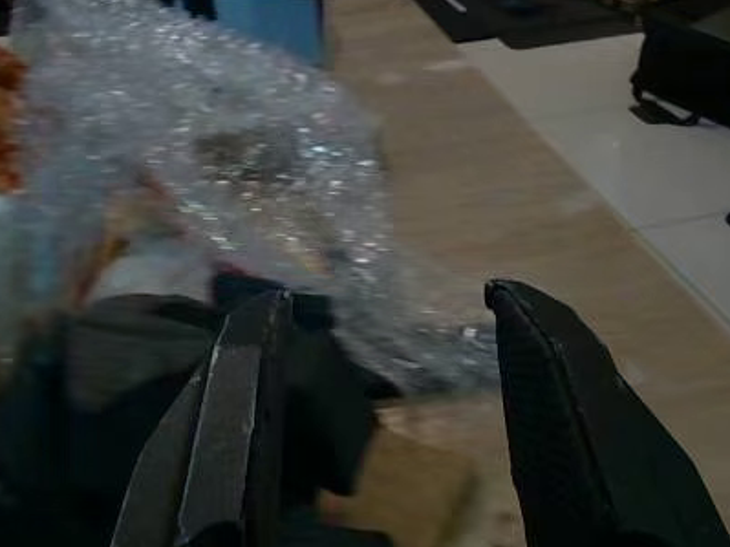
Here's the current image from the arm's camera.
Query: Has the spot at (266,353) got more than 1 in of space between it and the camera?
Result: Yes
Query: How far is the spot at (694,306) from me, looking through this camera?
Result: 11.2 in
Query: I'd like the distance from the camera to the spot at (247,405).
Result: 3.1 in
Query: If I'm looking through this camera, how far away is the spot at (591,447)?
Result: 2.9 in
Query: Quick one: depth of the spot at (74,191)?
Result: 8.9 in
